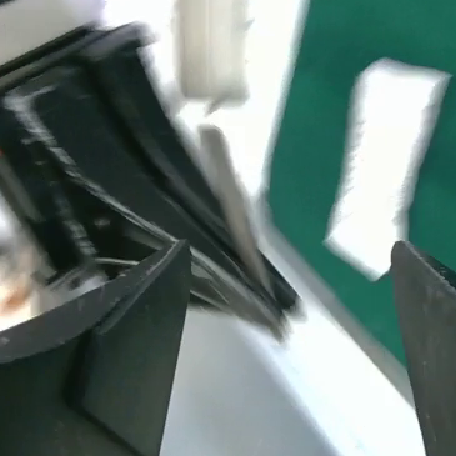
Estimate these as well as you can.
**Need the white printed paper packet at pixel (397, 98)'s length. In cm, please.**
14.0

